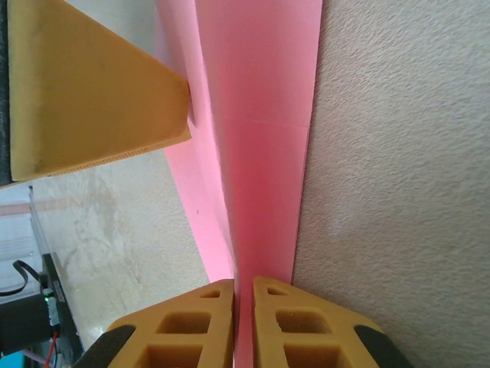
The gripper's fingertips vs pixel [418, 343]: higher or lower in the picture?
higher
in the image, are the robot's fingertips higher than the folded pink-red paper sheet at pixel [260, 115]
no
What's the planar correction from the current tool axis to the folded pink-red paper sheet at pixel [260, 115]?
right by 4 mm / up by 50 mm
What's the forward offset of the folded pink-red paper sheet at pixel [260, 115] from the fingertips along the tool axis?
around 18 mm
